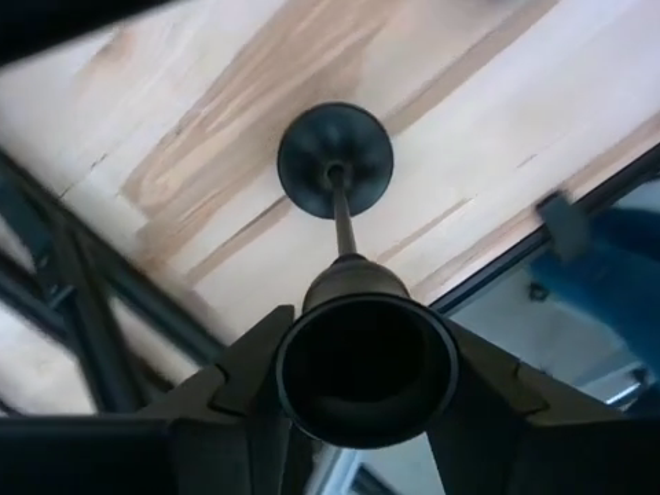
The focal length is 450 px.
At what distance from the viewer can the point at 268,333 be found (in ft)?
0.28

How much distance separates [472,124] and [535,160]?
5.5 centimetres

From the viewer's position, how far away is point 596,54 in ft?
0.93

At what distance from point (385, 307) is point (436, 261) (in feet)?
0.76

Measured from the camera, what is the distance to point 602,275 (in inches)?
29.42

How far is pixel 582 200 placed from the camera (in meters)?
0.31

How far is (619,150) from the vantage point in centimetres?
31.2

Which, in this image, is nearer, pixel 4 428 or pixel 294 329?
pixel 4 428

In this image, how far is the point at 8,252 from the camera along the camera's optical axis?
24.8cm

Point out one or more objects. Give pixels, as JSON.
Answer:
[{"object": "black candle stick holder", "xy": [344, 244]}]

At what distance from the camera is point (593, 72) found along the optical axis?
0.29m

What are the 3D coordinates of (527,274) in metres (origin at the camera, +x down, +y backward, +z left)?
(0.070, -1.178, -0.514)

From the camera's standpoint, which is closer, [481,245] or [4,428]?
[4,428]

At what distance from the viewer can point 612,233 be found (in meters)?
0.86

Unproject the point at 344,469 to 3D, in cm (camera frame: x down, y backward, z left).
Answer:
(16.0, -31.9, -1.0)

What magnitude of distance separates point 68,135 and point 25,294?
9.9 centimetres

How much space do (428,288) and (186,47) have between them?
20.9 cm

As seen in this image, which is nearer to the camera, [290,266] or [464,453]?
[464,453]
